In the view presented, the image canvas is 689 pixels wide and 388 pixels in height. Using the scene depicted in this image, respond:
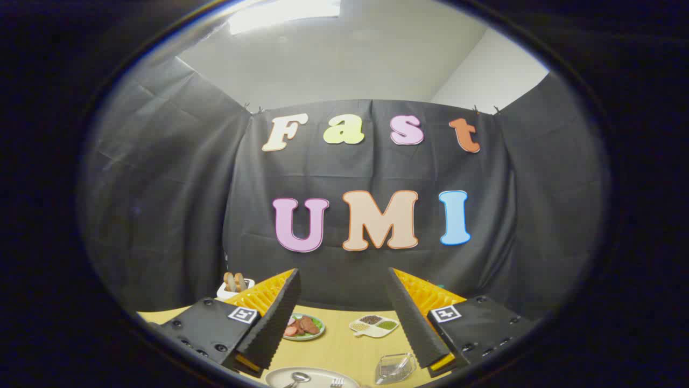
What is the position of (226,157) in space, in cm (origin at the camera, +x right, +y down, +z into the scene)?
(-74.8, -30.7, 87.4)

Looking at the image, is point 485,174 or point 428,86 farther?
point 428,86

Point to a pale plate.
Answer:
[313, 379]

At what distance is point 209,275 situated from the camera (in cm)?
68.4

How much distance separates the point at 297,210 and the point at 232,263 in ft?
1.80

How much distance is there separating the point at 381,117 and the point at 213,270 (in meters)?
1.38

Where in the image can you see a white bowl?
(236, 286)

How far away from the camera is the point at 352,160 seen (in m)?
0.82

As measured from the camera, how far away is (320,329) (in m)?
0.46

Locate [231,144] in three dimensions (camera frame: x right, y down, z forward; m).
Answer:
(-0.751, -0.415, 0.900)

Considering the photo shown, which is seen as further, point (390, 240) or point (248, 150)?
point (248, 150)

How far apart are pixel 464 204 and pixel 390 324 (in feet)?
2.23

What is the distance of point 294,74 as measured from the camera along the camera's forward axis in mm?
1526

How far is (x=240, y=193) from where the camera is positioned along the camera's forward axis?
2.835 feet

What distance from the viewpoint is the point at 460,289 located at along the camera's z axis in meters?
0.62

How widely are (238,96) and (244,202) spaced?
2098 mm

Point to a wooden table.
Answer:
(339, 347)

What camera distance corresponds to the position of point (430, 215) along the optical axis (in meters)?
0.72

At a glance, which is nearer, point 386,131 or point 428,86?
point 386,131

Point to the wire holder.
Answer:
(394, 367)

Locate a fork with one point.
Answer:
(336,381)

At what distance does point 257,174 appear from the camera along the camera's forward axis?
86.9 cm
